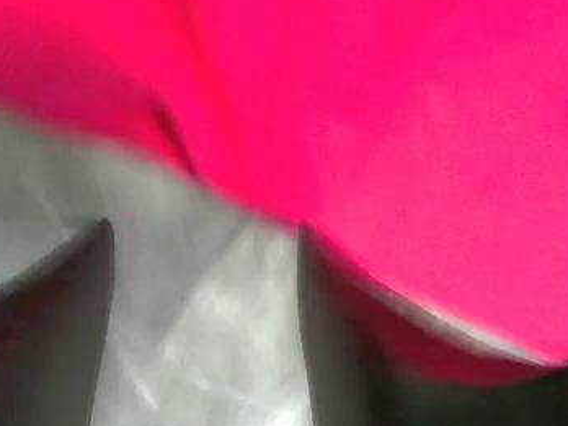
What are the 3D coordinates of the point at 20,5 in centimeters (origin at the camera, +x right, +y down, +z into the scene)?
(-5.0, -3.9, 11.5)

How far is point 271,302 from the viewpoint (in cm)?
19.6

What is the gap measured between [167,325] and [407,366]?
0.121m

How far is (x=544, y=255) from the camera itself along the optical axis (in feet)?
0.755

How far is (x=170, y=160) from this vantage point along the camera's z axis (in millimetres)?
150

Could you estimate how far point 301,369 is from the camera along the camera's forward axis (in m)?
0.221

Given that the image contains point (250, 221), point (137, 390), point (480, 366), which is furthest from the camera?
point (137, 390)

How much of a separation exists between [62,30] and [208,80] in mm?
33

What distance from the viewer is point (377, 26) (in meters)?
0.150

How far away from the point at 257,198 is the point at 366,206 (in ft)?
0.115

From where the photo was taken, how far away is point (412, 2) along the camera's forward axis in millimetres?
150

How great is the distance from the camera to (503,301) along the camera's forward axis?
23.6cm

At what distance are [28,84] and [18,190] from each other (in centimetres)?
2.7

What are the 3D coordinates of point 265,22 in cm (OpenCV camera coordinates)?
(-0.4, -4.2, 13.7)

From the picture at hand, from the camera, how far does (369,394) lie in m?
0.073

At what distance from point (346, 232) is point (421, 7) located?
0.066m

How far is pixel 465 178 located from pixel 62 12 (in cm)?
12.4

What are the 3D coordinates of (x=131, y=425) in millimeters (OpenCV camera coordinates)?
(-48, 66, 202)

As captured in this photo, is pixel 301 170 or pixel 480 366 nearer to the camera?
pixel 480 366

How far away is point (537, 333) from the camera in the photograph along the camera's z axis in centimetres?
25.0

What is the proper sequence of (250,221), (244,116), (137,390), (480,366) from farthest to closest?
(137,390)
(250,221)
(244,116)
(480,366)

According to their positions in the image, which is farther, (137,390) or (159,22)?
(137,390)

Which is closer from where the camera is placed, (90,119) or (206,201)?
(90,119)
